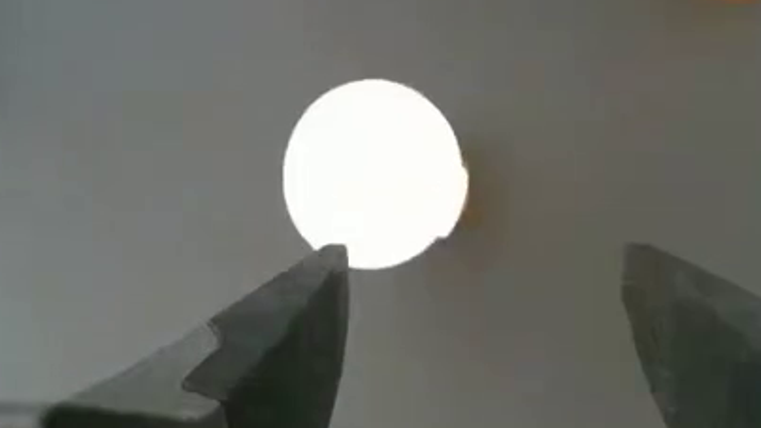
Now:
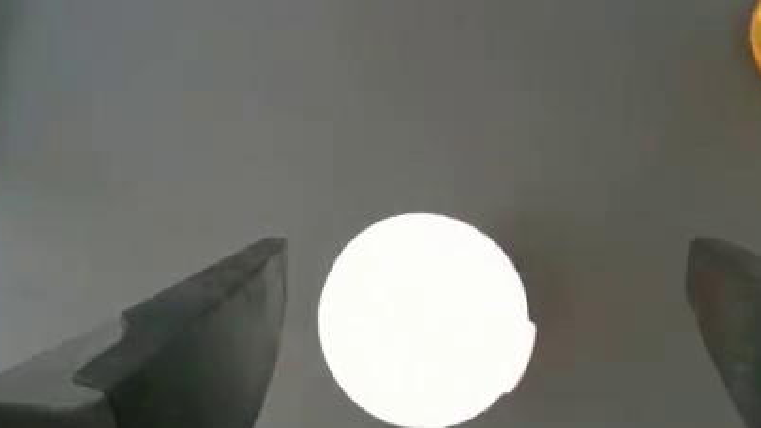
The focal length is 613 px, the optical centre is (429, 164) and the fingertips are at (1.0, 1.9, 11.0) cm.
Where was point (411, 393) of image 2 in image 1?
[360, 230]
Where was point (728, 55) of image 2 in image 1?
out of view
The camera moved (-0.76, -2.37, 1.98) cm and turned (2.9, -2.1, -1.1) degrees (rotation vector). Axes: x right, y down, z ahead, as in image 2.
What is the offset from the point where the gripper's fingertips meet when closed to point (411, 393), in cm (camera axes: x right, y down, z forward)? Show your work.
Match in image 1: (360, 230)
Lens distortion: small
Without the rotation = (360, 230) rotated by (-2.9, 2.1, 1.1) degrees = (381, 260)
Disparity in y = 260 − 393 = -133 px
Pixels from centre = 260 − 164 = 96 px
Depth = (focal length × move down − pixels from centre × move ahead) ÷ disparity = (613 × (-2.37) − 96 × 1.98) ÷ (-133) = (-1452.81 − 190.08) ÷ (-133) = -1642.89 ÷ (-133) = 12.4 cm
Right of the camera = (x − centre x) × depth ÷ focal length = (411 − 429) × 12.4 ÷ 613 = -0.4 cm
Down from the camera = (y − centre y) × depth ÷ focal length = (393 − 164) × 12.4 ÷ 613 = 4.6 cm
From the fingertips = (right, down, depth) − fingertips = (-0.4, 4.6, 12.4) − (1.0, 1.9, 11.0) = (-1.4, 2.7, 1.4) cm
Would closing now pinch that exact spot? no
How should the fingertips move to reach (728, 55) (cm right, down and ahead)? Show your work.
Match in image 1: out of view, so can't triangulate
Depth by eye ≈ 19.1 cm
Right of the camera = (x − centre x) × depth ÷ focal length = (728 − 429) × 19.1 ÷ 613 = 9.3 cm
Down from the camera = (y − centre y) × depth ÷ focal length = (55 − 164) × 19.1 ÷ 613 = -3.4 cm
From the fingertips = (right, down, depth) − fingertips = (9.3, -3.4, 19.1) − (1.0, 1.9, 11.0) = (8.3, -5.3, 8.1) cm
Would closing now pinch that exact spot? no
